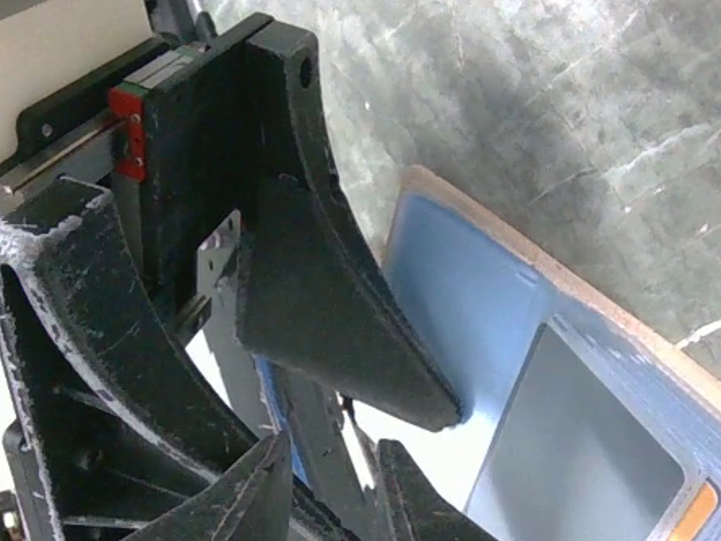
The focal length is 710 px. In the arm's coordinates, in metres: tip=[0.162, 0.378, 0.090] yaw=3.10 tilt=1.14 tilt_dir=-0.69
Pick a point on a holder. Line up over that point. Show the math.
Holder: pixel (466, 285)
Spot straight below the gripper: (548, 399)
Gap right in the picture ≈ -0.040 m
Gap up in the picture ≈ 0.022 m
Picture right, in the arm's axes = (cos(yaw), sin(yaw)) = (cos(3.10), sin(3.10)) = (-0.999, 0.042)
Picture up, in the arm's axes = (-sin(yaw), cos(yaw)) = (-0.042, -0.999)
Move = gap right * picture right + gap up * picture up = -0.040 * (-0.999, 0.042) + 0.022 * (-0.042, -0.999) = (0.039, -0.024) m
Goal = tip + move = (0.162, 0.378) + (0.039, -0.024) = (0.201, 0.354) m
Length of the move = sqrt(0.039^2 + (-0.024)^2) = 0.046 m
Already lined up (within 0.02 m)? 0.046 >= 0.02, so no
